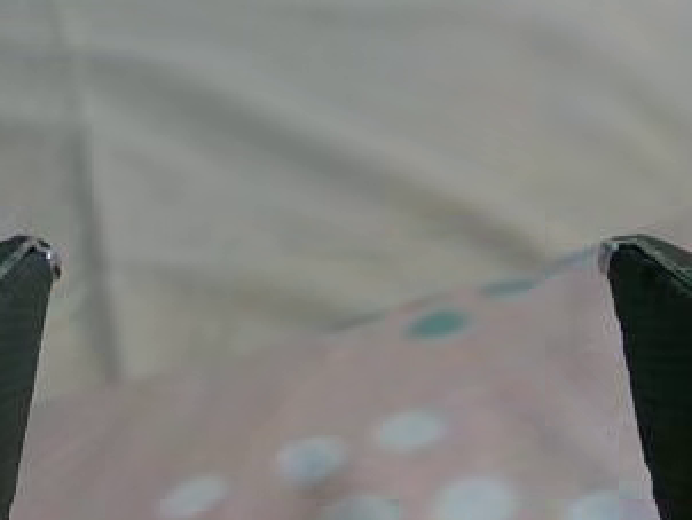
Depth comparison of the surface at (120, 37) and the surface at (111, 243): the farther is the surface at (120, 37).
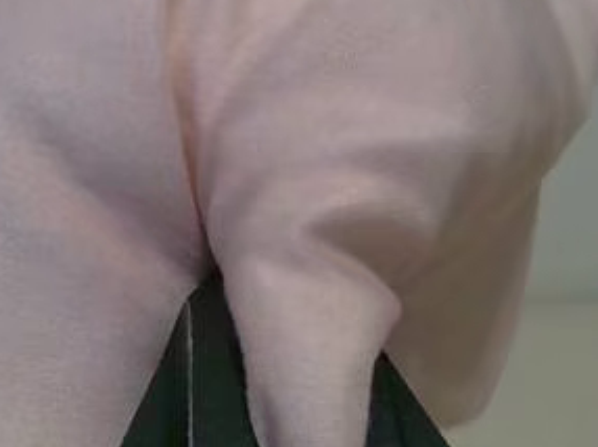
Depth comparison of the surface at (245, 32) and the surface at (525, 21): the farther is the surface at (525, 21).
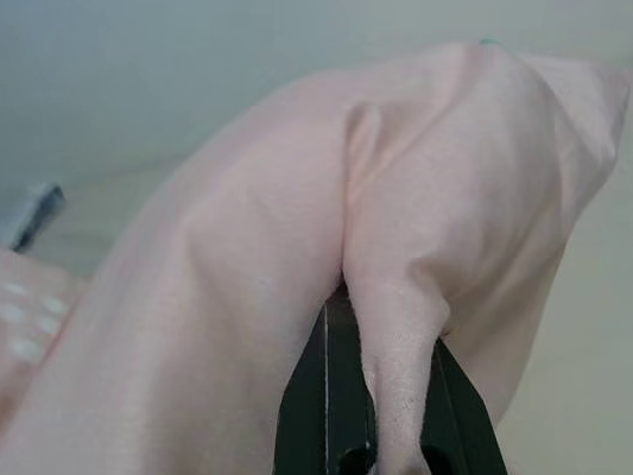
Depth comparison of the surface at (260, 368) and the surface at (388, 394): the farther is the surface at (260, 368).
